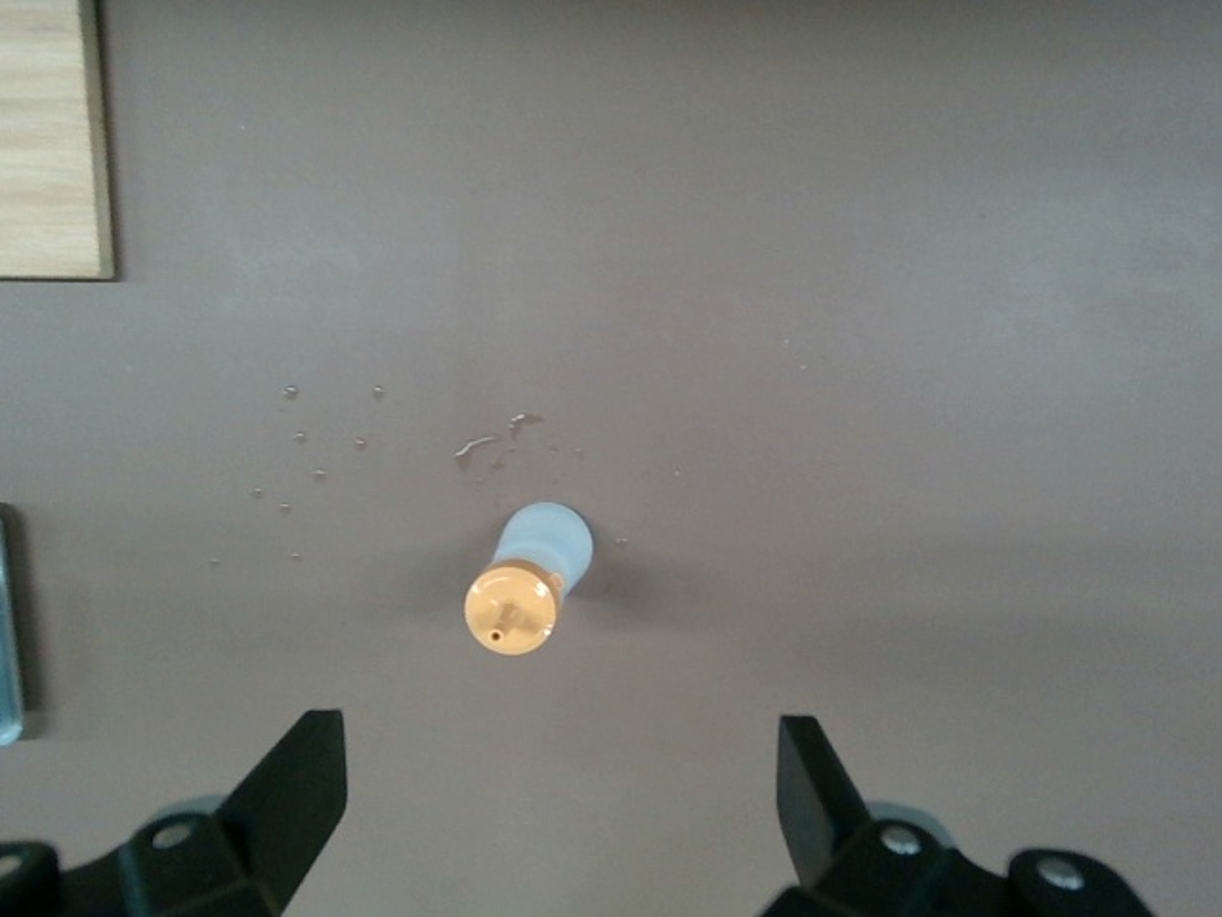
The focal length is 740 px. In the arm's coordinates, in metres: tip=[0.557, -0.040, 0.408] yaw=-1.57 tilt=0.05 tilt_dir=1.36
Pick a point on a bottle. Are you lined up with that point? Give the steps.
Bottle: pixel (545, 549)
Going straight down, the gripper lands at: (625, 483)
Error right in the image ~ -0.048 m
Error up in the image ~ -0.029 m
Image right, in the arm's axes = (cos(yaw), sin(yaw)) = (cos(-1.57), sin(-1.57)) = (0.001, -1.000)
Image up, in the arm's axes = (-sin(yaw), cos(yaw)) = (1.000, 0.001)
Move = error right * image right + error up * image up = -0.048 * (0.001, -1.000) + (-0.029) * (1.000, 0.001) = (-0.029, 0.048) m
New position = tip + move = (0.557, -0.040) + (-0.029, 0.048) = (0.528, 0.008) m
Length of the move = sqrt((-0.029)**2 + 0.048**2) = 0.056 m
Lined up (within 0.02 m)? 0.056 >= 0.02, so no
